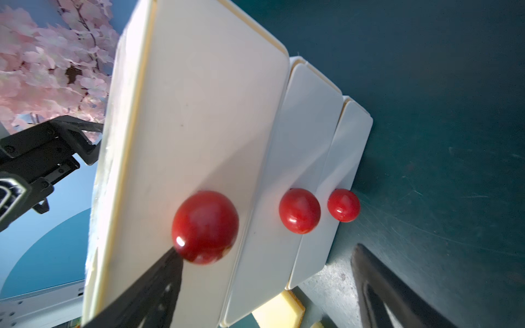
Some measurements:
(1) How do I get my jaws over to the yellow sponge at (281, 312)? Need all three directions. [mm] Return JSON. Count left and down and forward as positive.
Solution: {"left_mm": -25, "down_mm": 203, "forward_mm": 72}
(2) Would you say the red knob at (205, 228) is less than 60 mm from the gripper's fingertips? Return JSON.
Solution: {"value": true}
